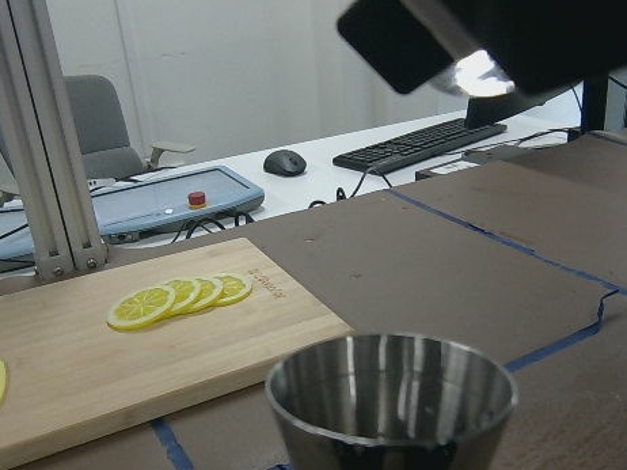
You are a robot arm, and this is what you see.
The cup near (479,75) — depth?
0.120 m.
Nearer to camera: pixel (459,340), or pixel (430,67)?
Pixel (430,67).
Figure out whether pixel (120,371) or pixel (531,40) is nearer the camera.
Pixel (531,40).
